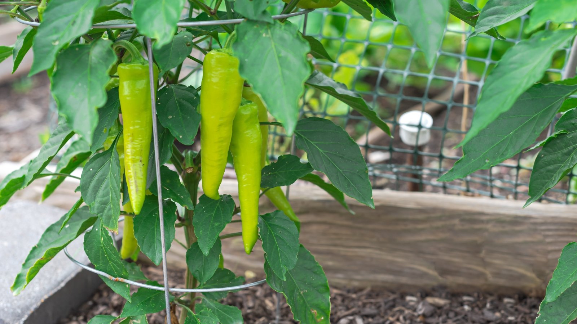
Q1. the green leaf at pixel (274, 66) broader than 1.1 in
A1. Yep

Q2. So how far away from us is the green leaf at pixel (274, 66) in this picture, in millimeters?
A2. 617

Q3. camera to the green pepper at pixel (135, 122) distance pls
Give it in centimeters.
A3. 68

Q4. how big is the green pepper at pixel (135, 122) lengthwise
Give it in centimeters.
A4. 15

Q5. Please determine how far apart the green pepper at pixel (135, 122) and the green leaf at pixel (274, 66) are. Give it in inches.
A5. 6

